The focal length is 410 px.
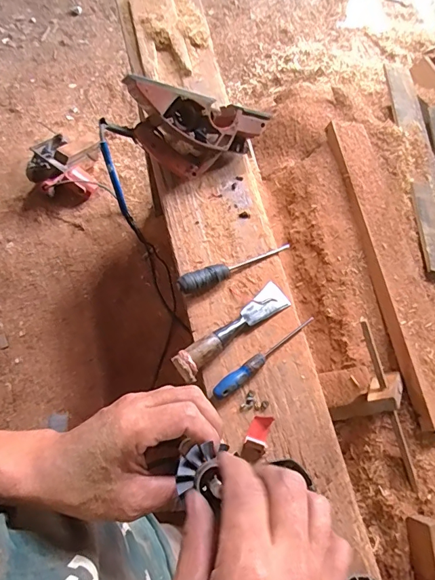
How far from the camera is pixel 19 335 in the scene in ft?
4.61

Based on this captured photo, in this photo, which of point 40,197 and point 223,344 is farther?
point 40,197

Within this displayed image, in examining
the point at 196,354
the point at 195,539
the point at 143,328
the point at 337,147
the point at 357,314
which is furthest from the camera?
the point at 143,328

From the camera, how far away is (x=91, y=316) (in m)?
1.47

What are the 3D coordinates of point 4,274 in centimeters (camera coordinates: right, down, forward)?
(-75.8, -5.4, 146.3)

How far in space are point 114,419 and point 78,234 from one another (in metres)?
1.33

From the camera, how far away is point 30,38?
1.86 m

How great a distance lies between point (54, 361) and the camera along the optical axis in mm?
1398

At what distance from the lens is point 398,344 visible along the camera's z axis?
0.86 metres

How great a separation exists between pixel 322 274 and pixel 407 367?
26.9 cm

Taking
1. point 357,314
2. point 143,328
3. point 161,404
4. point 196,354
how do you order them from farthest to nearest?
point 143,328 > point 357,314 > point 196,354 > point 161,404

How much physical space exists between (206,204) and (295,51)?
132.6 cm

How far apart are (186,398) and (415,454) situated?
699 millimetres

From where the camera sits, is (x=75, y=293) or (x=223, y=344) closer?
(x=223, y=344)

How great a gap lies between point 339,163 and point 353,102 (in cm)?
31.6

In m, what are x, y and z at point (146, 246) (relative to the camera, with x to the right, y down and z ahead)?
(-0.255, -0.155, 1.482)

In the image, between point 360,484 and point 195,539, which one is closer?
point 195,539

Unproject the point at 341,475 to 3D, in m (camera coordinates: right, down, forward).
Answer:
(0.206, 0.307, 0.682)

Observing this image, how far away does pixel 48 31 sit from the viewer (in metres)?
1.83

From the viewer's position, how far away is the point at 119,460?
294mm

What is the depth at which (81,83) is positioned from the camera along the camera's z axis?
69.58 inches

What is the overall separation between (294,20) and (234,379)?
184.1 centimetres

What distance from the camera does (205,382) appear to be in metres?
0.70
